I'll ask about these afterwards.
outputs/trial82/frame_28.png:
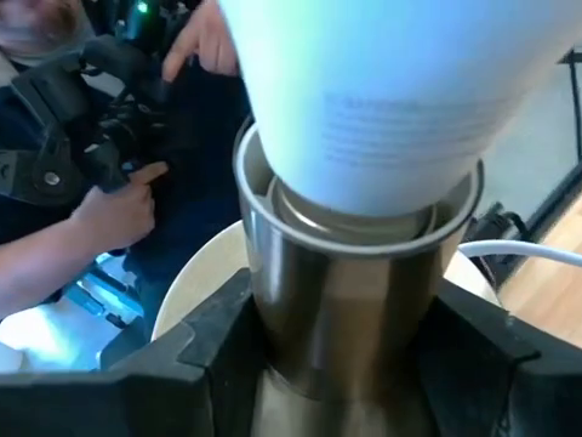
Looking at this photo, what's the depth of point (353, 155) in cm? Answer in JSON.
{"value_cm": 5.2}

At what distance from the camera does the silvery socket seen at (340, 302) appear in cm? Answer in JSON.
{"value_cm": 6.6}

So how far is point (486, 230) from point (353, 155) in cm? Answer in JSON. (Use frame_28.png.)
{"value_cm": 30.5}

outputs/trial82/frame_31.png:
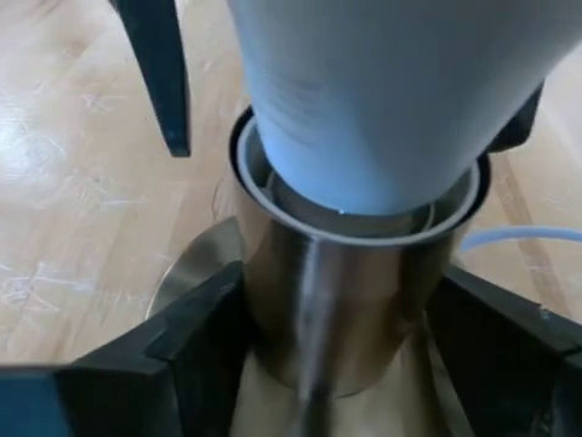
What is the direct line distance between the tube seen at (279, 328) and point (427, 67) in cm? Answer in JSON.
{"value_cm": 6.6}

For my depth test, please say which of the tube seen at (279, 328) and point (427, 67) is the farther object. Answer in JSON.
{"value": "tube seen at (279, 328)"}

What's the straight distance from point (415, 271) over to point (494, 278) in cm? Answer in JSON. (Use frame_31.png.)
{"value_cm": 8.9}

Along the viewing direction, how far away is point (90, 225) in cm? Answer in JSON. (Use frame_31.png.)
{"value_cm": 15.0}

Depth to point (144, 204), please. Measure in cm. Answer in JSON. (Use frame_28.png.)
{"value_cm": 38.1}

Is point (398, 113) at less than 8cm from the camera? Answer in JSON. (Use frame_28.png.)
{"value": true}

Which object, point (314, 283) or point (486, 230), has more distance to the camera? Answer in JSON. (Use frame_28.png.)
{"value": "point (486, 230)"}

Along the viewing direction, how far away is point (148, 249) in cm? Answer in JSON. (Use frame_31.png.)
{"value_cm": 14.3}

